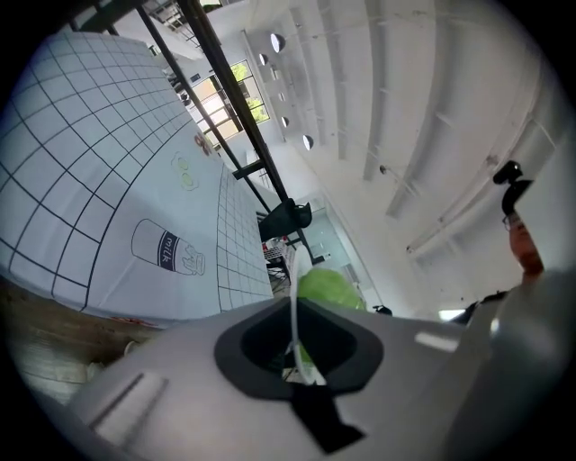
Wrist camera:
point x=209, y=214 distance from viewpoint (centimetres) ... 44.1
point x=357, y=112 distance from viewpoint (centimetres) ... 278.2
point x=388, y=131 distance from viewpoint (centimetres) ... 233.8
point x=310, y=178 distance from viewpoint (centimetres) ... 479.6
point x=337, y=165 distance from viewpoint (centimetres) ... 458.8
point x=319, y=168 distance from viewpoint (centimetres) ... 475.0
